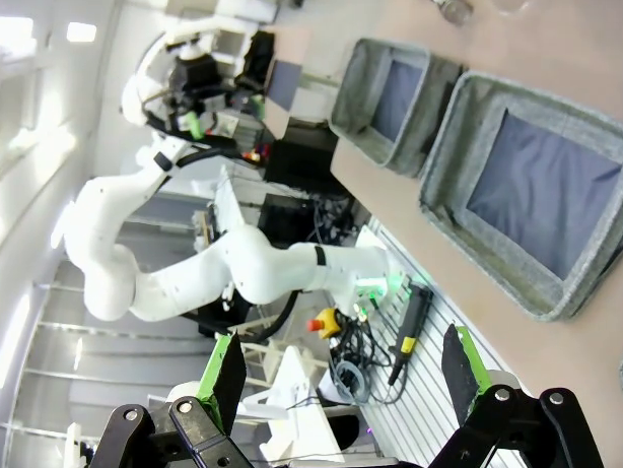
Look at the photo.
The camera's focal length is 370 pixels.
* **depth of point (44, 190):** 3125mm
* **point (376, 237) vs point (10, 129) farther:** point (10, 129)
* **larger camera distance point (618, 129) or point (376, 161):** point (376, 161)
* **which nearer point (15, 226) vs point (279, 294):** point (279, 294)
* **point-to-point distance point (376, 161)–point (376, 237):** 393mm
